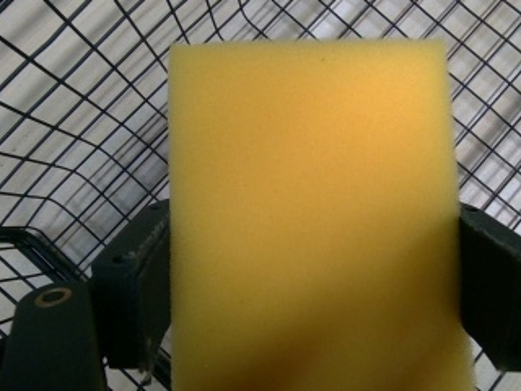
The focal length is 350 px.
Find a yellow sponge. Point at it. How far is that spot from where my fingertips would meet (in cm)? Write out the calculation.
Where the fingertips would meet: pixel (307, 219), depth ≈ 11.4 cm
Yellow sponge: pixel (316, 207), depth ≈ 8.0 cm
Ahead = object depth − fingertip depth = 8.0 − 11.4 = -3.4 cm
Right of the fingertips ≈ -0.1 cm
Down from the fingertips ≈ -0.5 cm
Distance = √(ahead² + right² + down²) = √((-3.4)² + (-0.1)² + (-0.5)²) = 3.4 cm
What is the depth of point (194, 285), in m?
0.079
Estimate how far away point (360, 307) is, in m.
0.079
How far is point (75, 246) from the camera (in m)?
0.137
